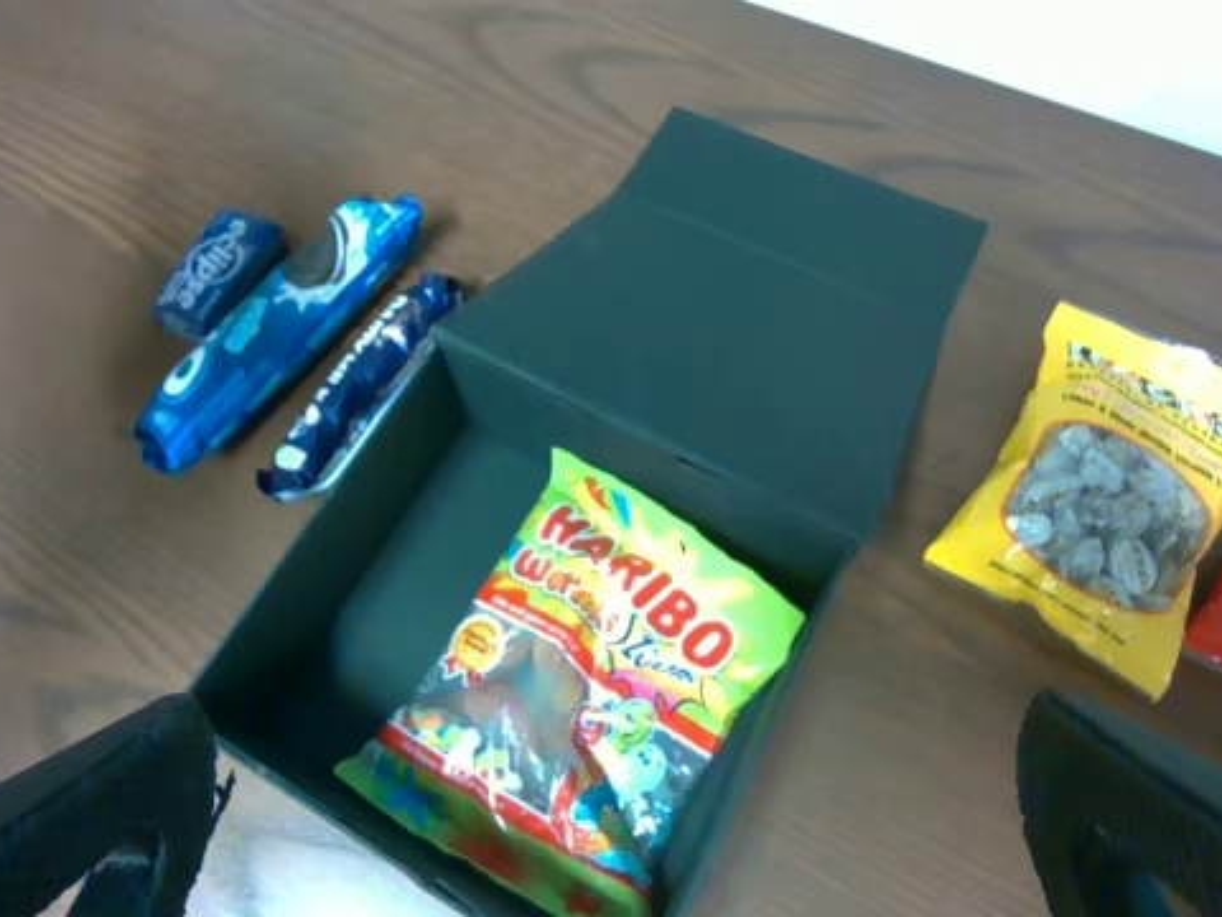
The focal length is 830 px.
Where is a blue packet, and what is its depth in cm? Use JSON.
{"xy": [301, 306], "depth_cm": 42.2}
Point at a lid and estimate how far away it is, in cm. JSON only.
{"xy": [731, 304], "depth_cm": 42.1}
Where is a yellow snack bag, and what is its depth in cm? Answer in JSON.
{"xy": [1078, 536], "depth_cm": 36.6}
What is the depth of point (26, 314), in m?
0.472
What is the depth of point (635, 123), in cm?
51.1
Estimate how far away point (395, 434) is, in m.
0.361
